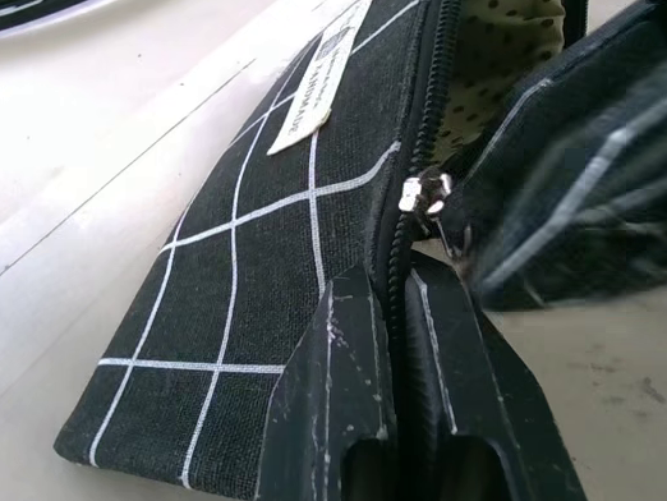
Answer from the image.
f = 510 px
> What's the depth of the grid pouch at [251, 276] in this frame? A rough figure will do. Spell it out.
thirteen centimetres
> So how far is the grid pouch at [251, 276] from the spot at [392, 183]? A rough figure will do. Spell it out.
five centimetres
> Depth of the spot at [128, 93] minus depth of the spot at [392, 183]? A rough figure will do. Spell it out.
fourteen centimetres
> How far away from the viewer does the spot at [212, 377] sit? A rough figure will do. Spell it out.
twelve centimetres
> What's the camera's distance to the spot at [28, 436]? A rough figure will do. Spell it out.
fifteen centimetres
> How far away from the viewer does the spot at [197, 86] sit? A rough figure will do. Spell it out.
twenty-three centimetres
